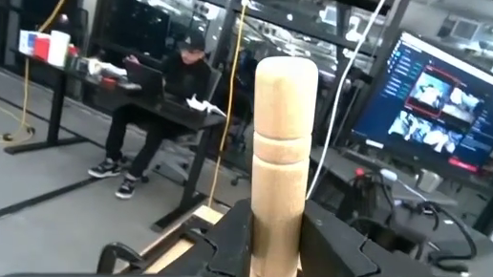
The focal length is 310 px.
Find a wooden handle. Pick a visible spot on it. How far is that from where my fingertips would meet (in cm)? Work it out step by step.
Where the fingertips would meet: pixel (273, 213), depth ≈ 11.0 cm
Wooden handle: pixel (287, 74), depth ≈ 7.6 cm
Ahead = object depth - fingertip depth = 7.6 - 11.0 = -3.4 cm
Right of the fingertips ≈ 0.0 cm
Down from the fingertips ≈ -4.0 cm
Distance = √(ahead² + right² + down²) = √((-3.4)² + 0.0² + (-4.0)²) = 5.2 cm
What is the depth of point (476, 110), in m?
1.095
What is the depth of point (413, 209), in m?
0.484
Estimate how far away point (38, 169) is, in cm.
237.6
